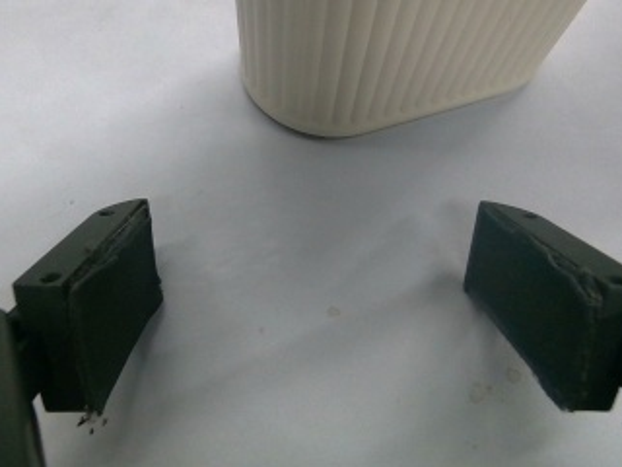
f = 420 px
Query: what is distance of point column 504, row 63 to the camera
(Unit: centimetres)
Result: I'd say 12.3 centimetres.
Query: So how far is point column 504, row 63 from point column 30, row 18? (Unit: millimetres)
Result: About 155 millimetres, straight-line.
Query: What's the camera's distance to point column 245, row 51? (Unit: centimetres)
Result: That's 11.6 centimetres.
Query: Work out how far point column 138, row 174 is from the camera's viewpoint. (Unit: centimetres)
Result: About 11.7 centimetres.
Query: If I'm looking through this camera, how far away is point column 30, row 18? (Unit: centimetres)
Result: The camera is 13.9 centimetres from point column 30, row 18.
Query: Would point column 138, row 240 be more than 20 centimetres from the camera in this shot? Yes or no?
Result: no
